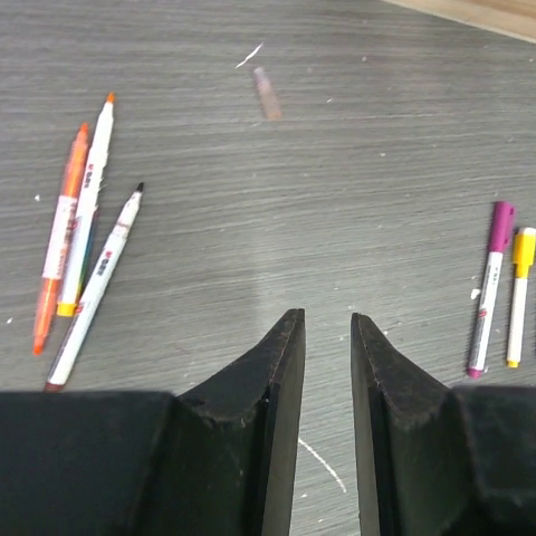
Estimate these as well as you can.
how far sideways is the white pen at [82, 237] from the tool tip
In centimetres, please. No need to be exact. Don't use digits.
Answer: Fourteen centimetres left.
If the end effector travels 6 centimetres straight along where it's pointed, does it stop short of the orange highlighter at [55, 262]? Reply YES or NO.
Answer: YES.
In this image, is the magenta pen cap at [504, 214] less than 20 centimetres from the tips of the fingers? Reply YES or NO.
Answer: NO.
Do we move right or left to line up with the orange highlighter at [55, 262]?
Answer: Left.
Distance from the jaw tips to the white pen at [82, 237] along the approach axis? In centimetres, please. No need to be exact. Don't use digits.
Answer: Nine centimetres.
